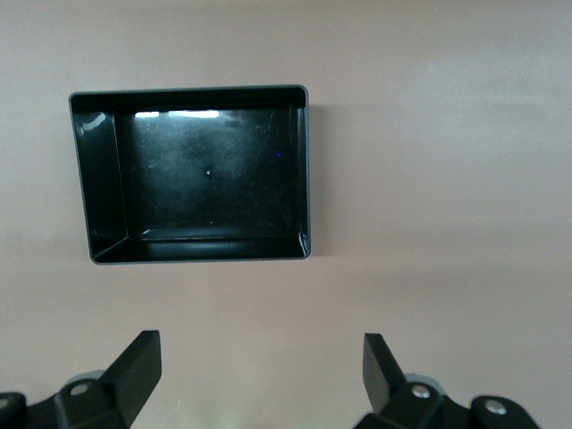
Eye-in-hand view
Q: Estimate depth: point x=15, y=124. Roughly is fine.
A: 57 cm
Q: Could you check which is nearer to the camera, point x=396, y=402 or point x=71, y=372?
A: point x=396, y=402
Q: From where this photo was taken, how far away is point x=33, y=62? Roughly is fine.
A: 55 cm
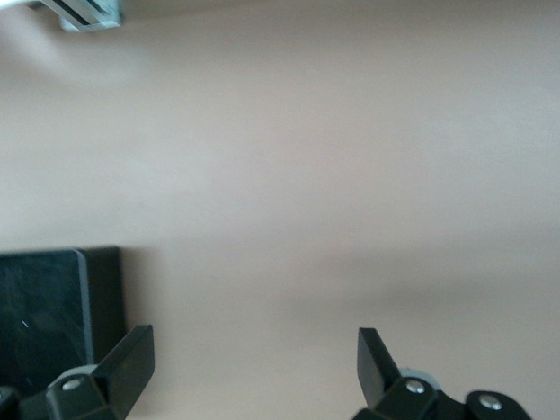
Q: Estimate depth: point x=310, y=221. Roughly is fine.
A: 49 cm
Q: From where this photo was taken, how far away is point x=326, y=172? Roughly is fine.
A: 49 cm
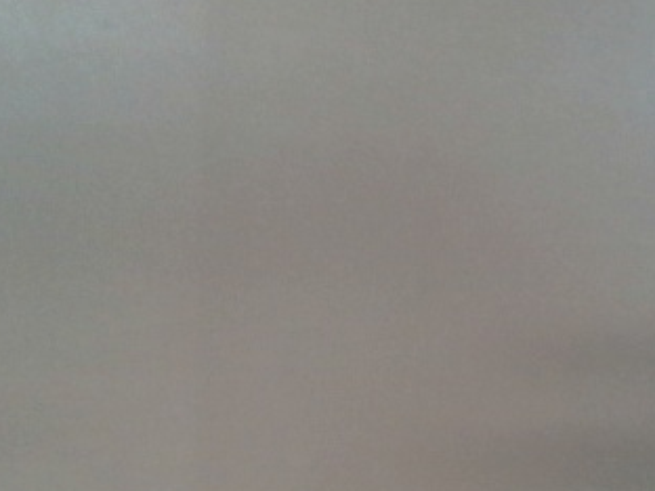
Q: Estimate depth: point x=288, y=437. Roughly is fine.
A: 61 cm
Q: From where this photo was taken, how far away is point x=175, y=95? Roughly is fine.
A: 58 cm
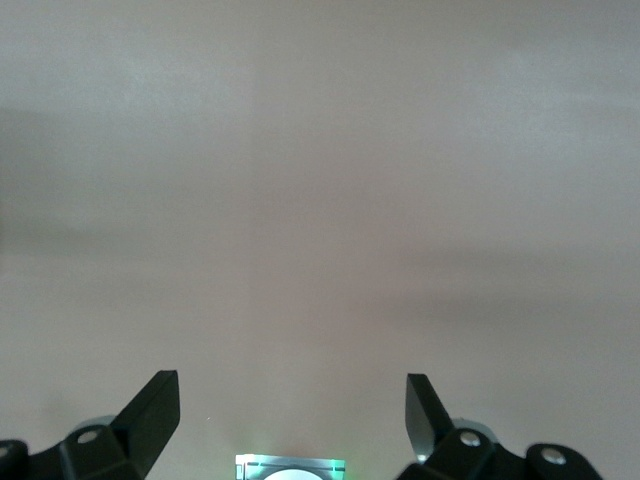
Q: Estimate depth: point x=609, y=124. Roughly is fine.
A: 55 cm
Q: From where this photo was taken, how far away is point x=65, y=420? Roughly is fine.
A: 68 cm
